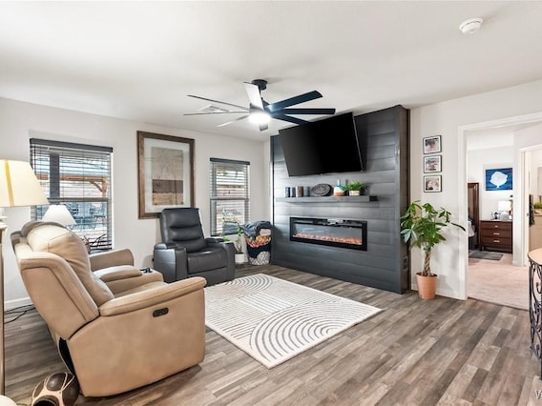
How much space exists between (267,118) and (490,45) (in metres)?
1.98

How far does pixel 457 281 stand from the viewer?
3.63 m

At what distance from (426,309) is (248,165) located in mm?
4115

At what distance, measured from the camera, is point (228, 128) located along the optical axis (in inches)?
205

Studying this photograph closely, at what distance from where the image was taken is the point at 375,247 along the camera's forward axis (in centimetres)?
414

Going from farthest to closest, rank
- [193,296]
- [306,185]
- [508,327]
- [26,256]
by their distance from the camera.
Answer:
1. [306,185]
2. [508,327]
3. [193,296]
4. [26,256]

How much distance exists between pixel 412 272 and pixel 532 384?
2105mm

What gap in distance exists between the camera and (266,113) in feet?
9.84

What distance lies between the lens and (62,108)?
4047 millimetres

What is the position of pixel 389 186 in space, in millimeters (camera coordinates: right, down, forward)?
(1612, -226, 3993)

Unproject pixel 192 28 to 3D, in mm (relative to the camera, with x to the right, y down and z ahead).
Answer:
(-551, -1235, 2143)

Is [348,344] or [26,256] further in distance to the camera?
[348,344]

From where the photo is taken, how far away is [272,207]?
584 cm

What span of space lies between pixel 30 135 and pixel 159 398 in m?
3.62

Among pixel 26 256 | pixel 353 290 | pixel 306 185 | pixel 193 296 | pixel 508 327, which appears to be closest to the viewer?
pixel 26 256

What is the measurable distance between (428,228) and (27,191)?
377 centimetres

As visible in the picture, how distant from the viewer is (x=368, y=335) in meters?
2.73

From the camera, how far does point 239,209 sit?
19.9 ft

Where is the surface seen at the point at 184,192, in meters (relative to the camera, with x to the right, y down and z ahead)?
(-1.47, -0.19, 5.23)

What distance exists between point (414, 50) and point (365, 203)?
2.28 meters

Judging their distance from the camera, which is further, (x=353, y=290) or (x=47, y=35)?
(x=353, y=290)

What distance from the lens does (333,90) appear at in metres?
3.36

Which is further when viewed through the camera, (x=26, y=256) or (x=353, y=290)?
(x=353, y=290)
